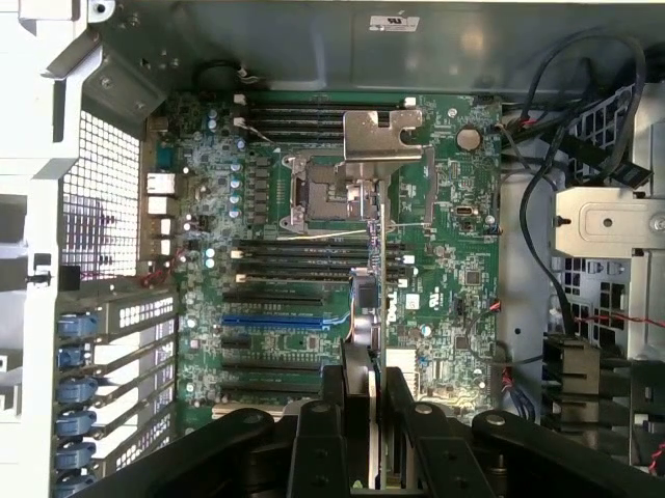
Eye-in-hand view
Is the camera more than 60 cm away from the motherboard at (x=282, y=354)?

no

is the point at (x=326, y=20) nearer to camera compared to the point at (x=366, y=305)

no

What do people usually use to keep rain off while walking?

An umbrella

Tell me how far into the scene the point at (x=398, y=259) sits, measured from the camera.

35.4 cm

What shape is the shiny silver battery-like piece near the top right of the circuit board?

It is round, like a coin.

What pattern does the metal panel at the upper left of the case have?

It has a mesh pattern of many small holes.

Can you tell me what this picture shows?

A black gripper holds a thin card with a metal bracket, seen edge-on, above a green circuit board inside an open metal computer case.

